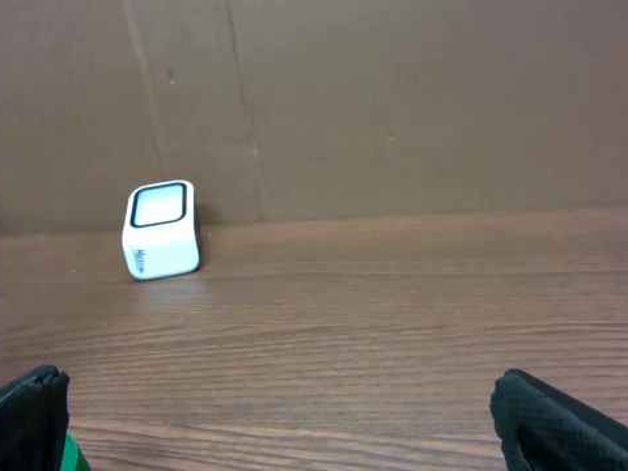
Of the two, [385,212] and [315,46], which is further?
[385,212]

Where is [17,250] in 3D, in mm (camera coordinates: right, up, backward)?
(-483, -25, -662)

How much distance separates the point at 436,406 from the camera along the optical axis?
1.026 ft

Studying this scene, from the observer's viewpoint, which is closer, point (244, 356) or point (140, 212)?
point (244, 356)

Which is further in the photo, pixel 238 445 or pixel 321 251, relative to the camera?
pixel 321 251

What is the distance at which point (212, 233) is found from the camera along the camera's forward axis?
0.643 m

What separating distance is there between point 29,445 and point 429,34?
1.834ft

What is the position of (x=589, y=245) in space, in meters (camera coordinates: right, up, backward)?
(0.314, -0.011, -0.498)

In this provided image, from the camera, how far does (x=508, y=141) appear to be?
563 mm

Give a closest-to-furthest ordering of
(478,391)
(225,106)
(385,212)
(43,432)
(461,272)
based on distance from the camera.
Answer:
1. (43,432)
2. (478,391)
3. (461,272)
4. (225,106)
5. (385,212)

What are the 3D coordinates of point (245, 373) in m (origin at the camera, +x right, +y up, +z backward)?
(-0.059, -0.118, -0.361)

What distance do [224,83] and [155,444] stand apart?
0.451 metres

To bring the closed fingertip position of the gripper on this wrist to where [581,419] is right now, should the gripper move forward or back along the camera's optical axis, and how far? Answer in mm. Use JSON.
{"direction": "back", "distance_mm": 23}

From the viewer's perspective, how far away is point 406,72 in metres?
0.541

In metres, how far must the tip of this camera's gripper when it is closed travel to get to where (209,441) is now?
0.248

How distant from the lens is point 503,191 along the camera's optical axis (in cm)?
59.3

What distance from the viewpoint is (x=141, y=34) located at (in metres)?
0.559

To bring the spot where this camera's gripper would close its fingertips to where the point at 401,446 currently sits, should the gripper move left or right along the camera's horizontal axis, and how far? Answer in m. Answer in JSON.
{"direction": "right", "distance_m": 0.063}

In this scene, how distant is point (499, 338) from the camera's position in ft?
1.220

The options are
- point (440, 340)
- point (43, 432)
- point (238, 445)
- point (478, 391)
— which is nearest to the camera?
point (43, 432)

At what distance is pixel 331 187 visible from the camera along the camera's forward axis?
24.43 inches

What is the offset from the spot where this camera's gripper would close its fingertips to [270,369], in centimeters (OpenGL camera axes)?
(-3.3, -8.1, -26.9)

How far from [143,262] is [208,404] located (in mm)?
242

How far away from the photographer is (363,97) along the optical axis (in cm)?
56.1

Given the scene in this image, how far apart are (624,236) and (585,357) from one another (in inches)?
9.49

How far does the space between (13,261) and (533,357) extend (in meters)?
0.698
